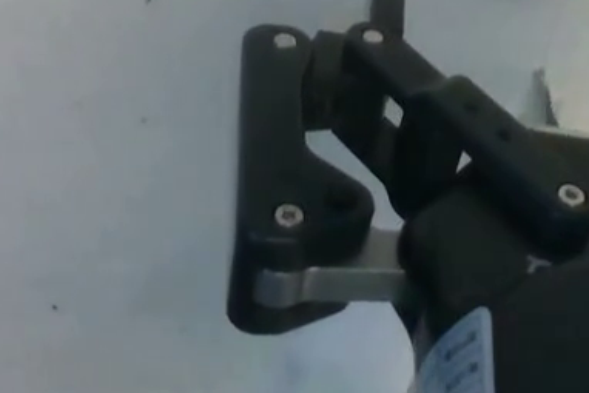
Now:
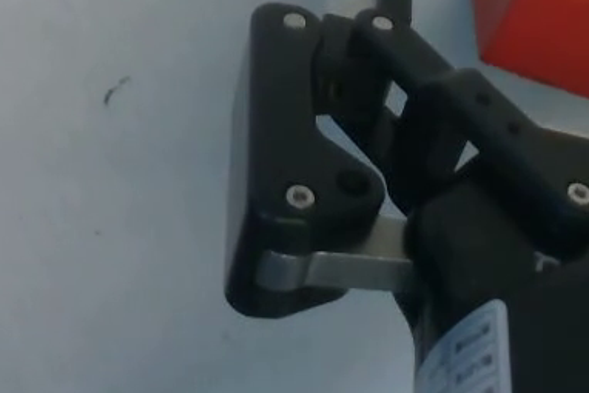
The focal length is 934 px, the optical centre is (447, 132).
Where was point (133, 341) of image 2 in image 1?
[171, 222]
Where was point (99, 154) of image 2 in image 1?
[140, 48]
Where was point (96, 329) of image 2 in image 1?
[138, 210]
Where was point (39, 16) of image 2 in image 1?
out of view
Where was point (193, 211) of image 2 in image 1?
[222, 101]
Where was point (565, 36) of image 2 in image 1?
out of view
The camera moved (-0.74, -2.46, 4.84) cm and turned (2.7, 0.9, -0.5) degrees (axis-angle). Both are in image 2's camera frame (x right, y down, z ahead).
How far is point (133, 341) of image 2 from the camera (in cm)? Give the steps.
Same point in image 1: (171, 222)
Lens distortion: small
Without the rotation = (171, 222) rotated by (-2.7, -0.9, 0.5) degrees = (152, 265)
Disparity in y = 265 - 341 = -76 px
Pixels from centre = 265 - 132 = 133 px
Depth = (focal length × move down - pixels from centre × move ahead) / disparity = (934 × (-2.46) - 133 × 4.84) / (-76) = (-2297.64 - 643.72) / (-76) = -2941.36 / (-76) = 38.7 cm
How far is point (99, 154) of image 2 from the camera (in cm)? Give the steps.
Same point in image 1: (140, 48)
Lens distortion: small
Without the rotation = (140, 48) rotated by (-2.7, -0.9, 0.5) degrees = (125, 89)
Disparity in y = 89 - 154 = -65 px
Pixels from centre = 89 - 132 = -43 px
Depth = (focal length × move down - pixels from centre × move ahead) / disparity = (934 × (-2.46) - (-43) × 4.84) / (-65) = (-2297.64 - (-208.12)) / (-65) = -2089.52 / (-65) = 32.1 cm
